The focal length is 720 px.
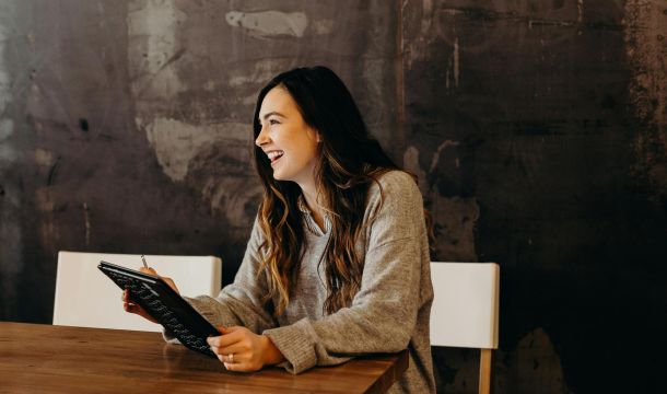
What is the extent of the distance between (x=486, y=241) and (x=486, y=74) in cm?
59

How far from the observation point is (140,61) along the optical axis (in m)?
2.94

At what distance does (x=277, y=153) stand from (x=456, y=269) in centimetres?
70

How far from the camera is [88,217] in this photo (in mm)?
3039

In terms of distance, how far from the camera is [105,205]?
3014 millimetres

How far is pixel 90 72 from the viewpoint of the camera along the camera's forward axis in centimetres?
301

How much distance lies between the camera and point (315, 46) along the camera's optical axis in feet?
8.90

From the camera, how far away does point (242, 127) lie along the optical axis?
9.32ft

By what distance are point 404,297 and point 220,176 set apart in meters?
1.50

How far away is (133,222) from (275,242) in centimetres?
135

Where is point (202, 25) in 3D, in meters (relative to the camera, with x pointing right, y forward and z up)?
(-0.52, 2.85, 0.68)

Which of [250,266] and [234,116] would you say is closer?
[250,266]

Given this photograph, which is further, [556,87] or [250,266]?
[556,87]

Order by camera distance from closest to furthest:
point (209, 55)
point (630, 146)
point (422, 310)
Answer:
point (422, 310) < point (630, 146) < point (209, 55)

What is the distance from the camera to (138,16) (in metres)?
2.94

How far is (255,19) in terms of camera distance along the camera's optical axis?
9.14 ft

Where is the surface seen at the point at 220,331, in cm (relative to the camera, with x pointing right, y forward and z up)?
(-21, 136, -25)

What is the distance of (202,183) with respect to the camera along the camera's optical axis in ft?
9.50

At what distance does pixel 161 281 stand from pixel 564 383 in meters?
1.74

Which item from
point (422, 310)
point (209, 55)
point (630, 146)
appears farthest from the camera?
point (209, 55)

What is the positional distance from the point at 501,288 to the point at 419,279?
1019mm

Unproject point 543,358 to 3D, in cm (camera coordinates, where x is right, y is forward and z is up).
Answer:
(74, 253, -57)

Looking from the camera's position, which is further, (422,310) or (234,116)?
(234,116)
